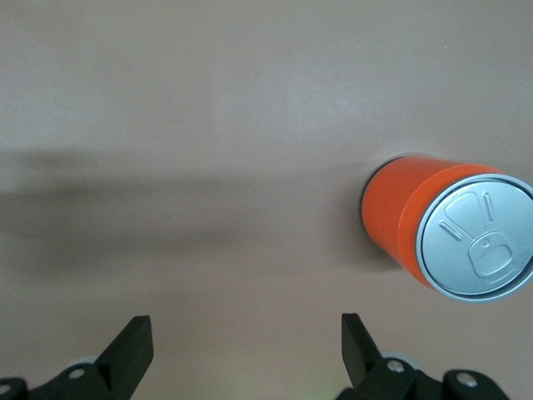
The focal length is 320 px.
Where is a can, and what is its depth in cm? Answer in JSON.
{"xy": [452, 220], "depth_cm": 38.9}
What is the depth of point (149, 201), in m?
0.588
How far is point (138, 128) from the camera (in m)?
0.561
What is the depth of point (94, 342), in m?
0.646
